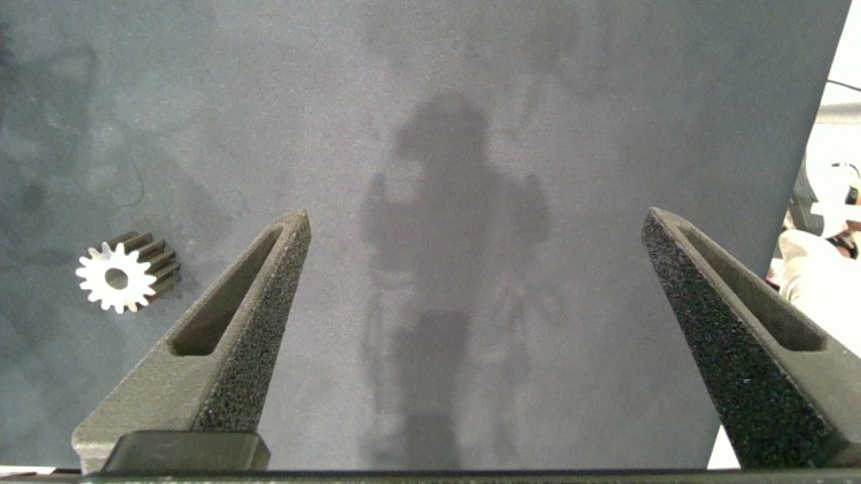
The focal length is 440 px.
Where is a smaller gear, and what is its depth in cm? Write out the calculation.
Location: (129, 273)
Opposite edges: (114, 240), (143, 305)
Size in pixels = √((143 - 114)² + (305 - 240)²) = 71 px
Real size ≈ 4.7 cm
Distance = focal length · real size / size in pixels = 440 · 4.7 / 71 = 29.1 cm
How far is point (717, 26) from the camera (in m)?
0.282
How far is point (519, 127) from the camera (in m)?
0.297
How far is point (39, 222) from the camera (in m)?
0.308
